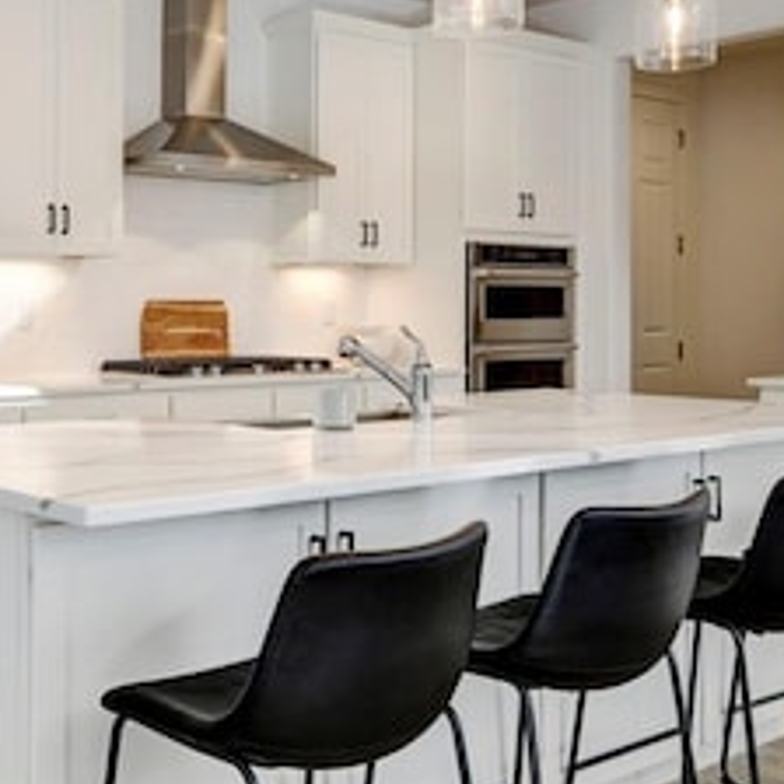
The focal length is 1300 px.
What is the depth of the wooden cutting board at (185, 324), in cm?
566.4
